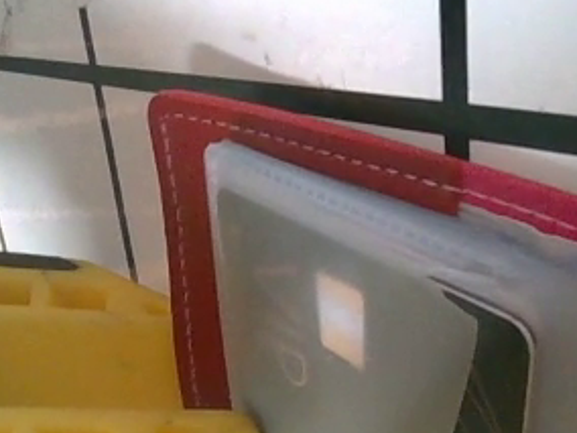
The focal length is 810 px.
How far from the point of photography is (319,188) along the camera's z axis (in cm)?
10.1

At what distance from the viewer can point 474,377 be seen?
0.084 m

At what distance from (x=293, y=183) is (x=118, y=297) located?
0.060 meters

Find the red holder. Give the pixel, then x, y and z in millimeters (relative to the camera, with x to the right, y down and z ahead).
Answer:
[326,155], at (5, -8, 103)

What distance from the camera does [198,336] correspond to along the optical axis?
0.137m

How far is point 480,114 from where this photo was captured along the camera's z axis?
0.289ft

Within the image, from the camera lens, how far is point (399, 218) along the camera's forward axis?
92 mm

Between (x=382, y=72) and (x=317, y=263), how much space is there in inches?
0.97

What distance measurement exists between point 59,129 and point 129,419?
0.321 ft

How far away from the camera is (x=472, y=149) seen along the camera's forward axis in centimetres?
9.0

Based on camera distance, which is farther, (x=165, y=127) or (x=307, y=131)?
(x=165, y=127)

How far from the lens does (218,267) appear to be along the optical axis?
12.4cm

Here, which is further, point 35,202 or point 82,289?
point 35,202

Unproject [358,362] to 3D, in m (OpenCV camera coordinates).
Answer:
(0.009, 0.018, 0.100)

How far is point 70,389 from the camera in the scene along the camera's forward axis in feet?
0.479

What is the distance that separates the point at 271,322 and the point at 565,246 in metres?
0.048

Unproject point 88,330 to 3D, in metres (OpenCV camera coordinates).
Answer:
(-0.035, 0.020, 0.142)

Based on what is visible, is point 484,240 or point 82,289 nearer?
point 484,240
